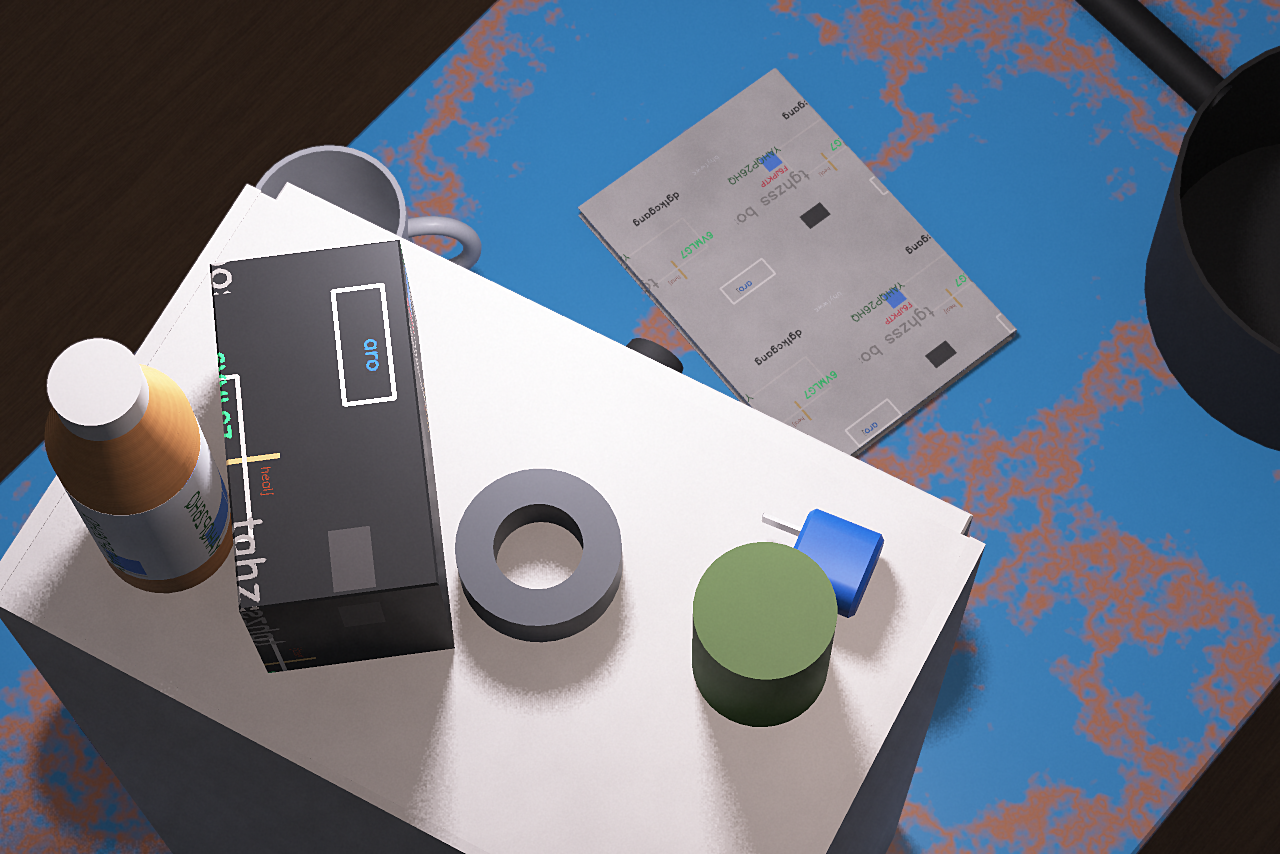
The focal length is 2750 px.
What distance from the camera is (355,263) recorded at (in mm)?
957

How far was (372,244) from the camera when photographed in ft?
3.150

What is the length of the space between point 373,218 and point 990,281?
34.3 centimetres

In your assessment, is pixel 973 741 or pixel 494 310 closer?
pixel 494 310

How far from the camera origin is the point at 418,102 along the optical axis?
5.149 feet

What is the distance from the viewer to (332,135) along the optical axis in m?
2.394

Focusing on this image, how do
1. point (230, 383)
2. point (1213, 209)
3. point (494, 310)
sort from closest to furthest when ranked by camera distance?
point (230, 383) → point (494, 310) → point (1213, 209)

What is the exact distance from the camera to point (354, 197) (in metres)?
1.501

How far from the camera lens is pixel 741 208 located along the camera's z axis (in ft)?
5.018

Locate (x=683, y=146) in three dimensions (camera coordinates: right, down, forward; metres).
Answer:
(0.024, -0.157, 1.545)

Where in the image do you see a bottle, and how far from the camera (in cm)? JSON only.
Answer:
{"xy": [137, 467], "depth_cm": 89.3}

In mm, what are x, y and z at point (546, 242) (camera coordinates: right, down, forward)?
(-52, -103, 1535)

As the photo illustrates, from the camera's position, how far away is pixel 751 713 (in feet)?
3.125

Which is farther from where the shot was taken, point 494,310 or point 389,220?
point 389,220

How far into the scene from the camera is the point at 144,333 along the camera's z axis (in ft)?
7.631

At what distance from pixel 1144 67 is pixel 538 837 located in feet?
2.559

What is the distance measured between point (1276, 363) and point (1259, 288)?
13.4 centimetres

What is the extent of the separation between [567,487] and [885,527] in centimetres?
11.6

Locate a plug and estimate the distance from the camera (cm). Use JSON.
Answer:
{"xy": [837, 553], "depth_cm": 97.1}
